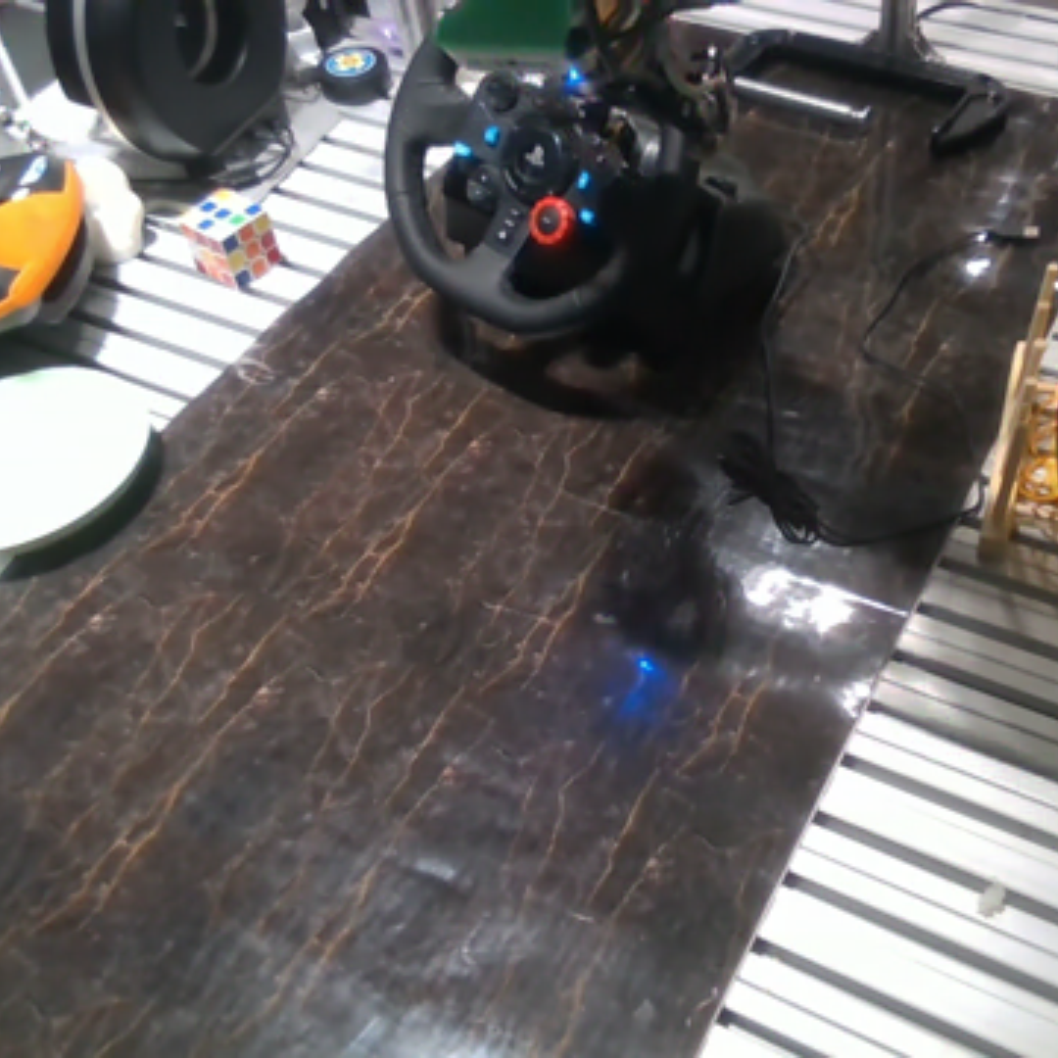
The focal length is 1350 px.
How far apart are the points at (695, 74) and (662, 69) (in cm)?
2.1
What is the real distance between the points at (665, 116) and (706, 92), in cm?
4.3
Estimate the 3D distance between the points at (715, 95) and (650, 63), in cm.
4.6
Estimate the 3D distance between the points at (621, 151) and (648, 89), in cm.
10.3
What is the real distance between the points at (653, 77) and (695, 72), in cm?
2.6
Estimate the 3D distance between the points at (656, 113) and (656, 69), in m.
0.04
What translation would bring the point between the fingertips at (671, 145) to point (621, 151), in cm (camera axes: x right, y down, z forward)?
-3.5, 0.4, 0.1
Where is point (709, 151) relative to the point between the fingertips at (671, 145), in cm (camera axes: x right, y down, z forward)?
2.6, 1.2, -2.8
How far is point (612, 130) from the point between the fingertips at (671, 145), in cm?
4.4
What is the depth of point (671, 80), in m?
0.84
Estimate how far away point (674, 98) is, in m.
0.88
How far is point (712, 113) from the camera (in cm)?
86.0
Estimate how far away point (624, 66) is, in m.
0.80
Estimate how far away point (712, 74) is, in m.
0.83
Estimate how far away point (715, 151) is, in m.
0.93
